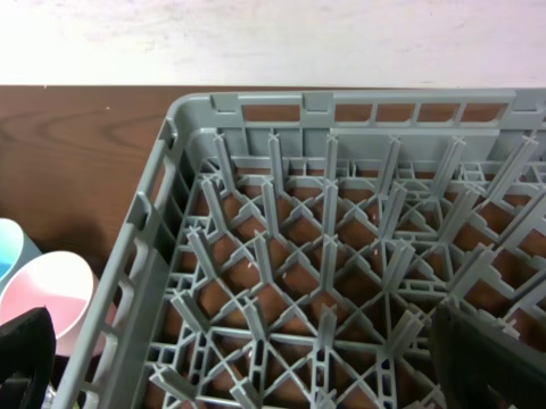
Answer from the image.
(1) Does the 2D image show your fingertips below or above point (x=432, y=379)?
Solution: In the 2D image, the fingertips are above point (x=432, y=379).
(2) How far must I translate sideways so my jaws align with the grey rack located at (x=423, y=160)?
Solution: Taken left-right from the claw, the grey rack located at (x=423, y=160) is located 19.1 centimetres to the right.
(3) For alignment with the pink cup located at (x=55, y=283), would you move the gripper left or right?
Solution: Aligning the TCP with the pink cup located at (x=55, y=283) requires a shift to the left.
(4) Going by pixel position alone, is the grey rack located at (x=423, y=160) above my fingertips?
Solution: Yes.
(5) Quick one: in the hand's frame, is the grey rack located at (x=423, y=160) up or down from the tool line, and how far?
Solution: For the arm to point straight at the grey rack located at (x=423, y=160), its up/down shift in the gripper's frame is 5.1 centimetres down.
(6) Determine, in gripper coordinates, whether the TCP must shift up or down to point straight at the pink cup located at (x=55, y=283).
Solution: In the gripper's frame, the vertical direction toward the pink cup located at (x=55, y=283) is down.
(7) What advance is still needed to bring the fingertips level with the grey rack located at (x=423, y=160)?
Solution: The along-axis distance from the fingertips to the grey rack located at (x=423, y=160) works out to 30.4 centimetres.
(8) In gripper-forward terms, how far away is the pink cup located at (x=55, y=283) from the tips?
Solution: In the gripper's forward direction, the gap from the tips to the pink cup located at (x=55, y=283) measures 16.7 centimetres.
